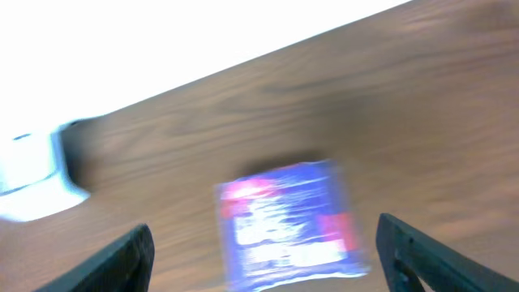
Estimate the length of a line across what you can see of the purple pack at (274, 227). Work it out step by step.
Real size ≈ 16.8 cm
Edges: (222, 235), (351, 216)
Size in the image = sqrt((351 - 222)^2 + (235 - 216)^2) = 130 px
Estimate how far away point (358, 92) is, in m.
0.38
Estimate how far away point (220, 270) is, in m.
0.34
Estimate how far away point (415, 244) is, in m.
0.07
